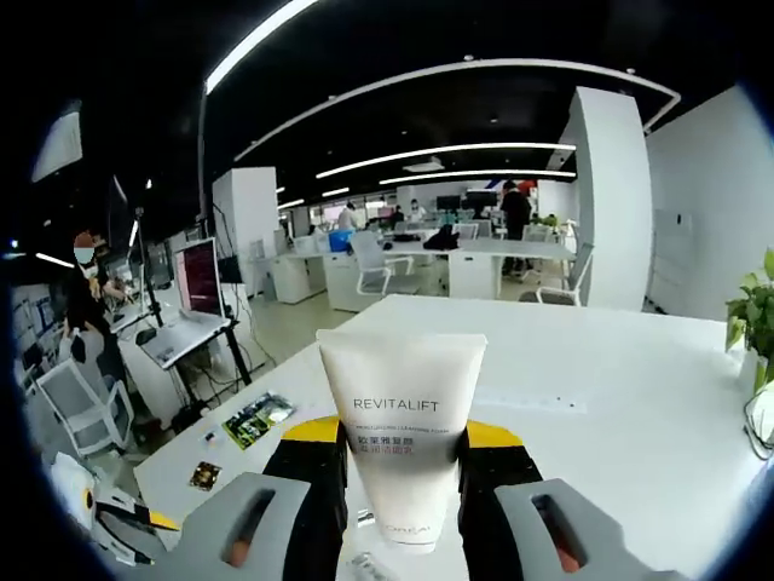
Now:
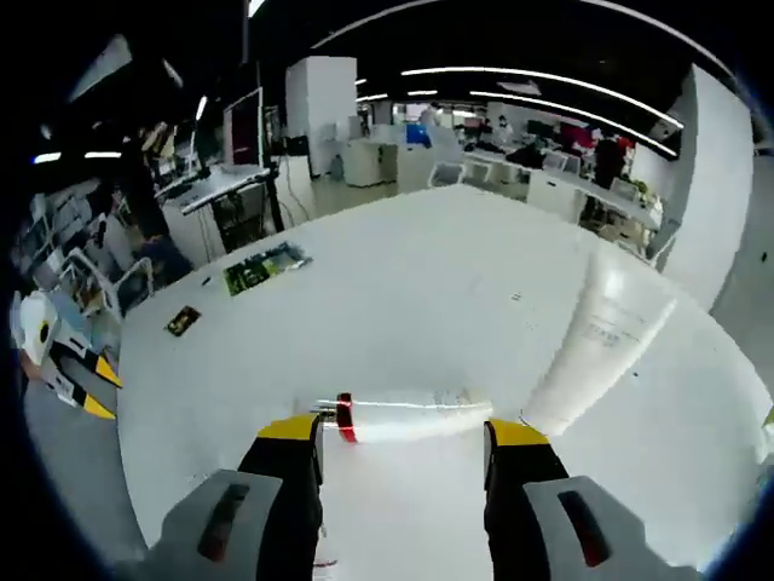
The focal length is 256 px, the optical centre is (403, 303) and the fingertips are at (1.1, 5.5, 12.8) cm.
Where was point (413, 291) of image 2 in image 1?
[387, 415]
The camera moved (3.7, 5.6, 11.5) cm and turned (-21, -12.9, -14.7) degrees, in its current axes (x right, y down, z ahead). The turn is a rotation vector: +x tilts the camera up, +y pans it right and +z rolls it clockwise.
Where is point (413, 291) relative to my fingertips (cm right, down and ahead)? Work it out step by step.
Match in image 1: (387, 415)
Lens distortion: too large to triangulate
Depth by eye ≈ 36.7 cm
Right of the camera = (x - centre x) · depth / focal length = (413 - 403) · 36.7 / 256 = 1.4 cm
Down from the camera = (y - centre y) · depth / focal length = (291 - 303) · 36.7 / 256 = -1.7 cm
Offset = (right, down, depth) - fingertips = (1.4, -1.7, 36.7) - (1.1, 5.5, 12.8) = (0.3, -7.2, 23.9) cm
Would the fingertips close on that exact spot? no
